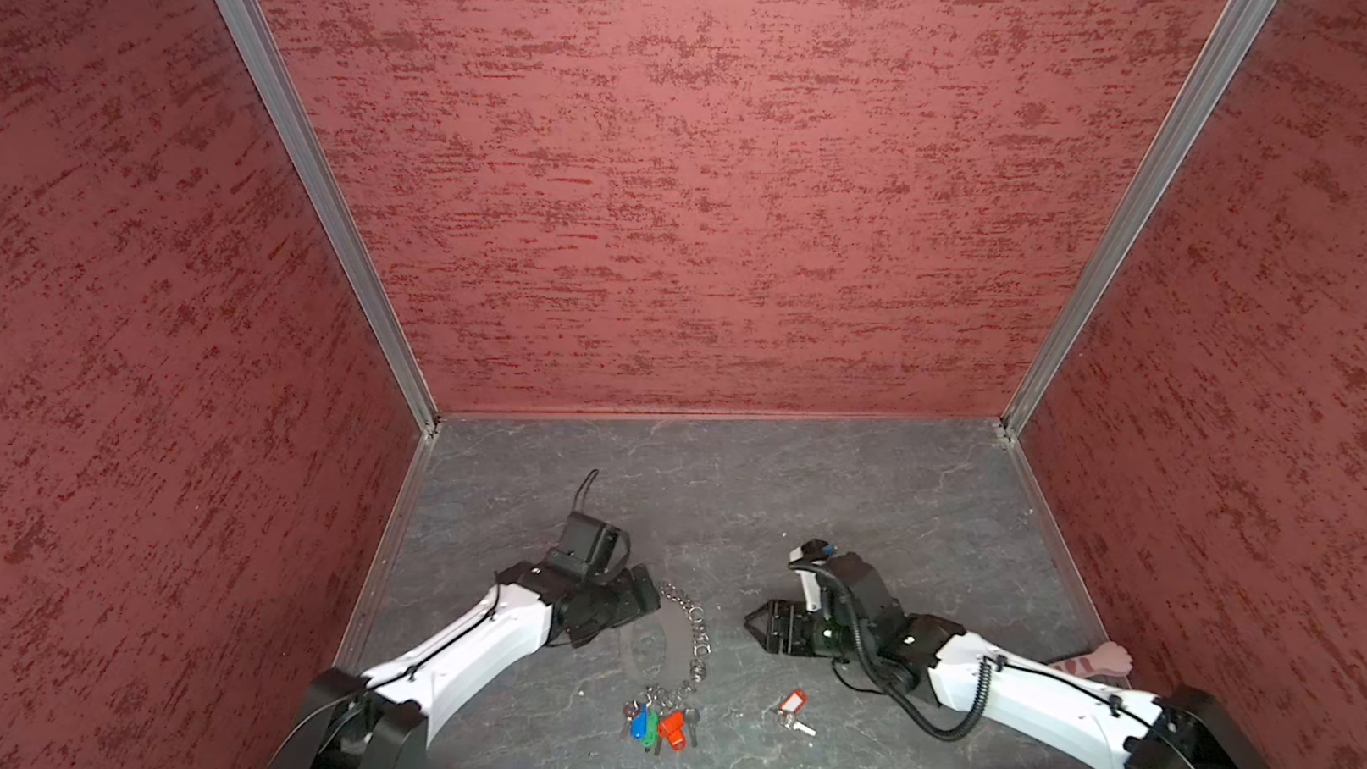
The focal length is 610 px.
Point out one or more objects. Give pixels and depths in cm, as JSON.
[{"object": "red key tag with key", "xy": [795, 702], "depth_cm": 87.3}]
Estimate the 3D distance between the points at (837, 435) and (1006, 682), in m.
0.74
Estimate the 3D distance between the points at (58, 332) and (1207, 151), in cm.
131.4
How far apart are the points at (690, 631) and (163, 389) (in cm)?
71.2
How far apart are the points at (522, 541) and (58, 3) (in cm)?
78.0
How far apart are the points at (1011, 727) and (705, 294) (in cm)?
77.9
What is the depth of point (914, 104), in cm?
82.1
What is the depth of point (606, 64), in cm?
78.3
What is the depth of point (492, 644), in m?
0.54
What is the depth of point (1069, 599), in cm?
99.4
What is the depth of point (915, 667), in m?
0.61
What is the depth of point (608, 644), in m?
0.93
